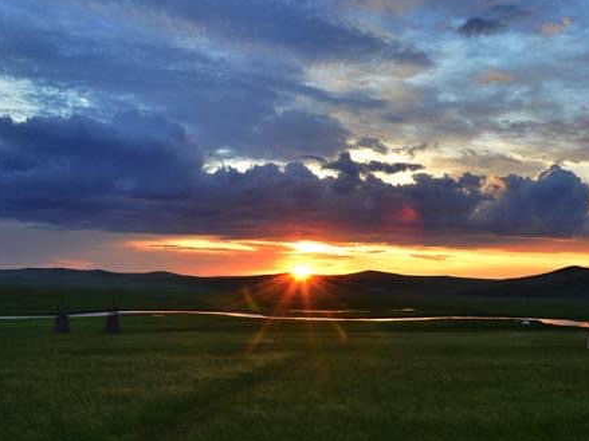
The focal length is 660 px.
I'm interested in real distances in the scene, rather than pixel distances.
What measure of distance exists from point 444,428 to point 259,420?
21.1 ft

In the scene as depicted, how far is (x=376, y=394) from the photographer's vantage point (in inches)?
1115

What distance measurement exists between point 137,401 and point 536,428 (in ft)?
50.5

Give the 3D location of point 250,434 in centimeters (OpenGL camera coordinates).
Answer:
(-135, -671, -2057)

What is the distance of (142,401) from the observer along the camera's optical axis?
26877 millimetres

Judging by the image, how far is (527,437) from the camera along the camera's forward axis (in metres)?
19.0

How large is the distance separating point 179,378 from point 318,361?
12443 millimetres

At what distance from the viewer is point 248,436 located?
20386 mm

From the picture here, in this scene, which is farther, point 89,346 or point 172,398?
point 89,346

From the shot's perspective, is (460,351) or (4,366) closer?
(4,366)

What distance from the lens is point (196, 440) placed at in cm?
2005

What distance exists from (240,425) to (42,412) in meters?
7.66

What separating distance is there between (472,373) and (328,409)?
519 inches

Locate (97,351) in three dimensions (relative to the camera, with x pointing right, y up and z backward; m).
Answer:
(-14.04, -9.53, -48.78)

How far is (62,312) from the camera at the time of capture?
227ft

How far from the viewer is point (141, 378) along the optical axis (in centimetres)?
3380

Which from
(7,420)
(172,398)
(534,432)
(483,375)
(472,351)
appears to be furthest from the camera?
(472,351)

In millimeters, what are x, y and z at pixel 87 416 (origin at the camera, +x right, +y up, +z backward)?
(-7134, -6861, -23581)

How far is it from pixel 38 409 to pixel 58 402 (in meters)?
1.44

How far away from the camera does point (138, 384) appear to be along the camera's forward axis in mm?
31890

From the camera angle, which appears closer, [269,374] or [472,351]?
[269,374]

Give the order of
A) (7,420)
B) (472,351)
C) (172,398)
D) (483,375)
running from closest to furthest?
(7,420) → (172,398) → (483,375) → (472,351)

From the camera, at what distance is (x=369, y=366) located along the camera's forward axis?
39.4m
